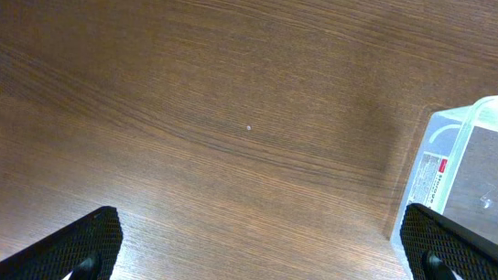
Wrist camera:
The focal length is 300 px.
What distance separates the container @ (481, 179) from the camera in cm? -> about 32.6 centimeters
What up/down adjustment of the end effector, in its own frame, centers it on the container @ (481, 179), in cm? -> down: 13.4 centimeters
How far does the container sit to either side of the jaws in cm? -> right: 24.1 centimeters
